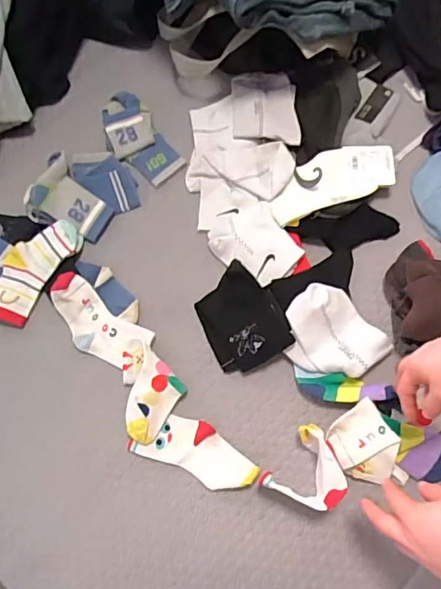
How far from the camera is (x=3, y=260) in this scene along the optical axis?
0.70m

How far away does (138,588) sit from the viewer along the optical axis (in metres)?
0.57

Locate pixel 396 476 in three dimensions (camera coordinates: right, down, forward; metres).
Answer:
(0.218, 0.225, 0.586)

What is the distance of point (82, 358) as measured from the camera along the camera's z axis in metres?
0.67

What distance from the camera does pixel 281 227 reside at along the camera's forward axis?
69.5 cm

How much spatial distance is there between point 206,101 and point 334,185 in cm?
27.0

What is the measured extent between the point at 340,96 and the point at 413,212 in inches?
8.07

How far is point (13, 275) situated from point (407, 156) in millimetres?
613

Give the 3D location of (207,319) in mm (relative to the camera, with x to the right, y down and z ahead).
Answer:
(-18, 35, 672)

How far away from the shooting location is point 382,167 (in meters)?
0.71

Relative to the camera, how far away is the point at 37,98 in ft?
2.58

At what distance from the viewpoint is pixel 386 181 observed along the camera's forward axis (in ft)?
2.31

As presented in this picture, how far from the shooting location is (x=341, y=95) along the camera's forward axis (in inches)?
30.57

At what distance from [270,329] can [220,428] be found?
0.15m

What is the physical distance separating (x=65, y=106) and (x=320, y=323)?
1.753 ft

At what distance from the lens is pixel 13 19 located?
70.6cm

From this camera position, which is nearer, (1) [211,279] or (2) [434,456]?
(2) [434,456]

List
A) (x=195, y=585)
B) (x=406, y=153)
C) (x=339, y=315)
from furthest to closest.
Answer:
1. (x=406, y=153)
2. (x=339, y=315)
3. (x=195, y=585)

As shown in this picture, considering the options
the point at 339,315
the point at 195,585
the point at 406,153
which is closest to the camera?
the point at 195,585

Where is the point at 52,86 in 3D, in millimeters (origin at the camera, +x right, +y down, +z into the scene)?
(-264, -326, 786)

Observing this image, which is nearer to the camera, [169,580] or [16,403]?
[169,580]

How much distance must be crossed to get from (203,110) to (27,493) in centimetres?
61.4

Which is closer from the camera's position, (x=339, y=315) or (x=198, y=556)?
(x=198, y=556)
